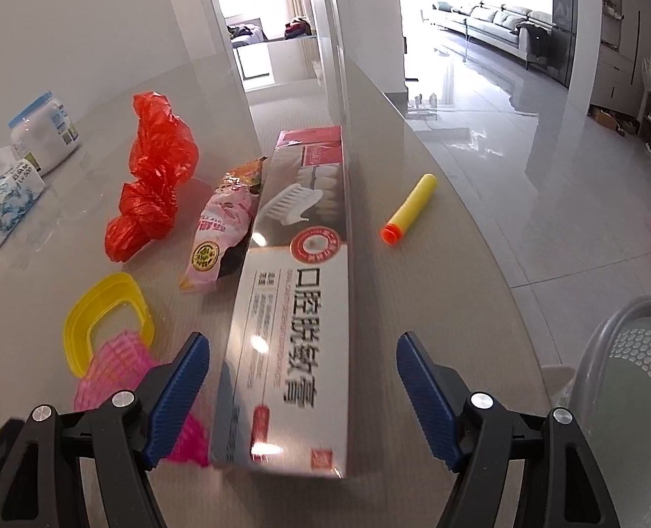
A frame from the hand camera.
Locate the long red-and-white toothpaste box with one point.
296,250

The yellow foam dart is how far from the camera (cm)? A rough figure will do.
20 centimeters

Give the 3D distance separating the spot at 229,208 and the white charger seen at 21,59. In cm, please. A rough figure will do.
I don't see the white charger anywhere in the frame.

The pink snack wrapper — depth (cm)? A rough figure will do.
18 centimeters

Tell me how far into the scene the spot at 452,120 sits, measured from the camera. In cm, please. A rough figure will do.
186 centimeters

Are the camera and the spot at 339,148 separated by more than 14 centimeters?
Yes

Give a pixel on a crumpled red plastic bag, and its distance along the optical axis in cm.
152,176, 20 centimeters

